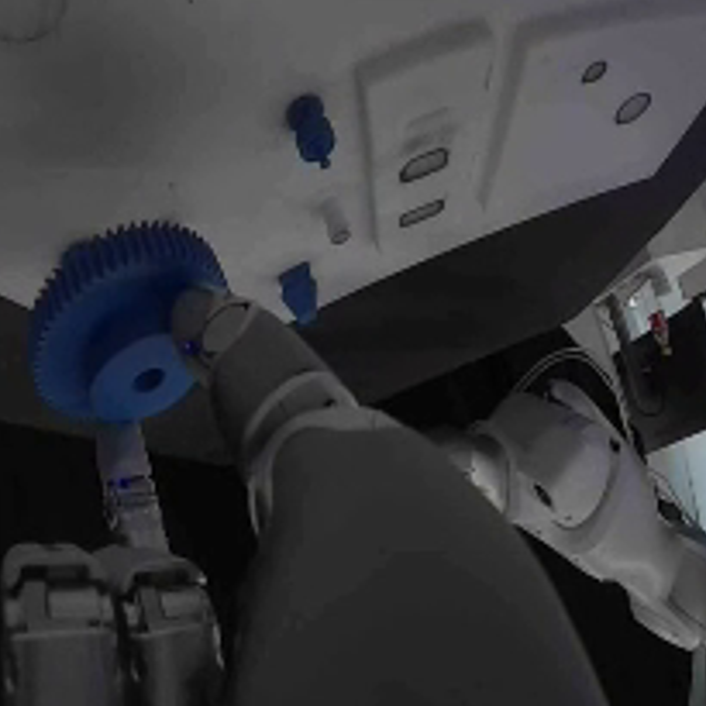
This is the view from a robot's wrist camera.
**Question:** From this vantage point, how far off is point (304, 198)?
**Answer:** approx. 21.8 centimetres

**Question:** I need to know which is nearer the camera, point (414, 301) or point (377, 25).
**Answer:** point (377, 25)

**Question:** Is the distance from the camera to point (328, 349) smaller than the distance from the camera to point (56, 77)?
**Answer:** nope

